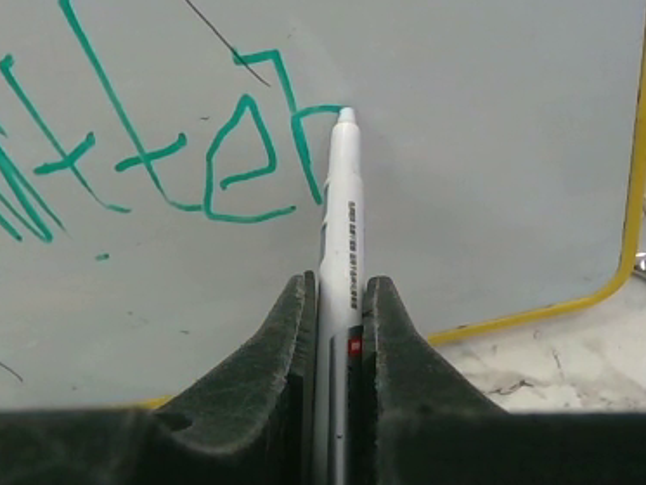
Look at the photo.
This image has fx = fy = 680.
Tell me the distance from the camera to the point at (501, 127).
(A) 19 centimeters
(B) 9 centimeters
A

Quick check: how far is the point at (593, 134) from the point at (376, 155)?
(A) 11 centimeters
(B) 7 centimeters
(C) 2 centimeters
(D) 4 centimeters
B

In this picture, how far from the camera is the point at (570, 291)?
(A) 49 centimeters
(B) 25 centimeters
B

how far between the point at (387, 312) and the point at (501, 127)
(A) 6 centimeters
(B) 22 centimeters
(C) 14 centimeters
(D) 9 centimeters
D

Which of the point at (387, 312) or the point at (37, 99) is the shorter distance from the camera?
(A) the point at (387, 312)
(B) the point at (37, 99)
A

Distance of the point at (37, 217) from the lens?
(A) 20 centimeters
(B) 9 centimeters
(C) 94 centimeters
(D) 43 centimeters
A

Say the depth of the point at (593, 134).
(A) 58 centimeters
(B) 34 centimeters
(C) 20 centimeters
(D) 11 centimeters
C

